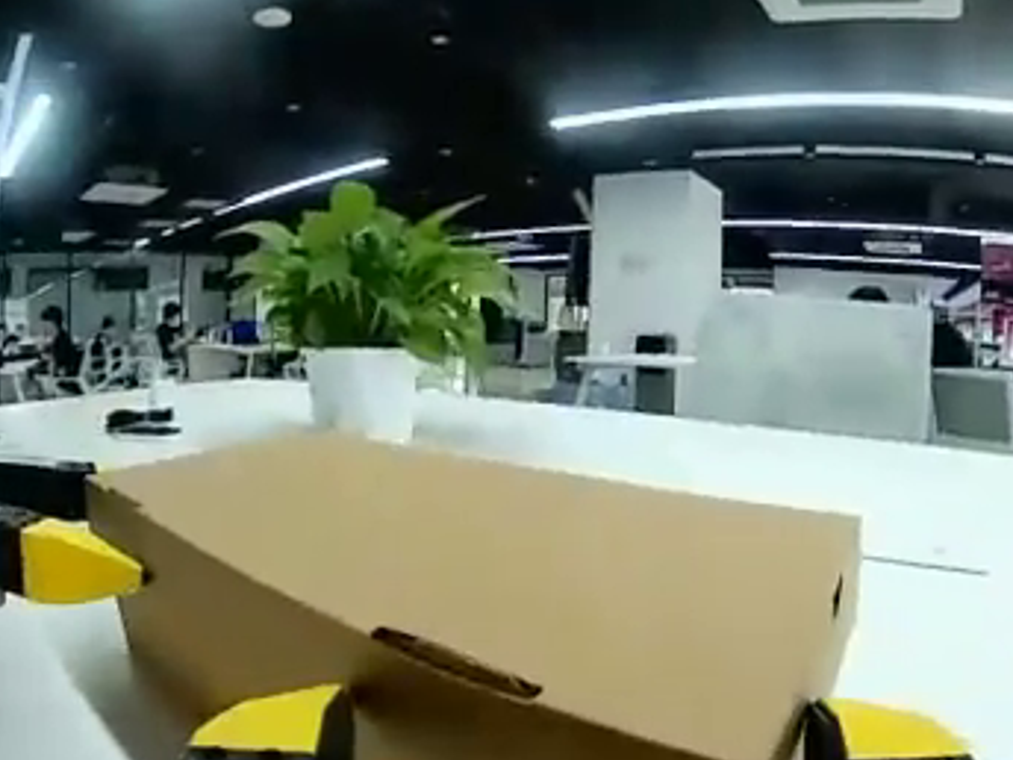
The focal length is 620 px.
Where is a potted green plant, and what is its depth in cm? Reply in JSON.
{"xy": [357, 313], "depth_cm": 70.9}
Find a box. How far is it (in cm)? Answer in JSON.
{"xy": [510, 623], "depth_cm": 11.8}
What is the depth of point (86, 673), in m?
0.214
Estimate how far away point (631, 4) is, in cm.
258.6
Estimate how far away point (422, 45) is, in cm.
307.2
